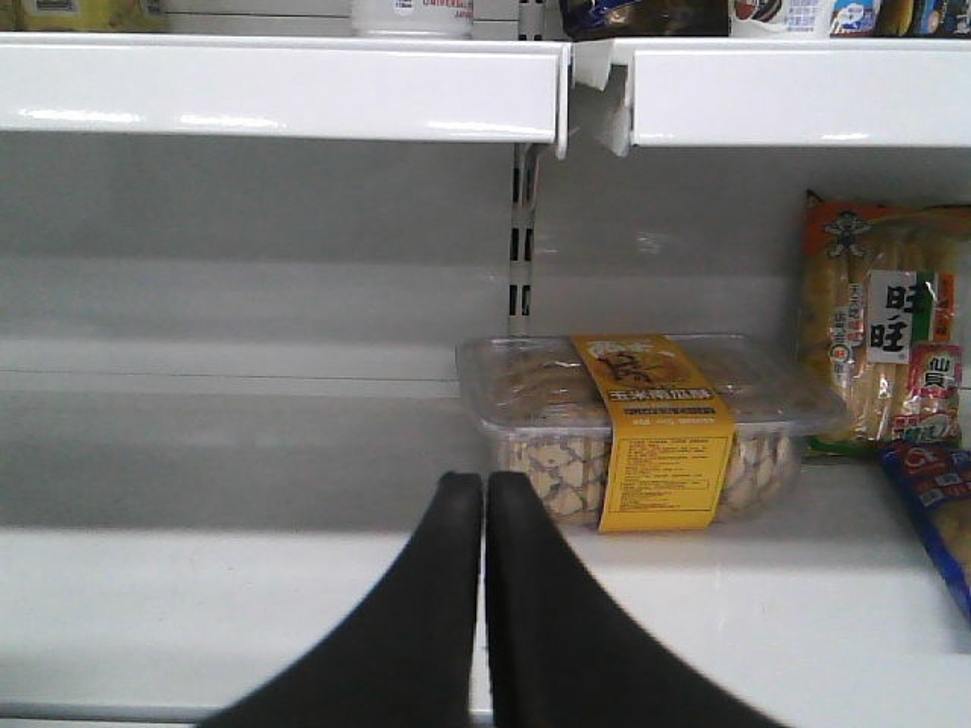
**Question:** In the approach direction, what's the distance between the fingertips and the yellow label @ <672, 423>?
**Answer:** Around 29.5 cm

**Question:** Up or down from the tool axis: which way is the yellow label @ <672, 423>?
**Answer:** Down

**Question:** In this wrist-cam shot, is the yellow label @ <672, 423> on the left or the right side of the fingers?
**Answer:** Right

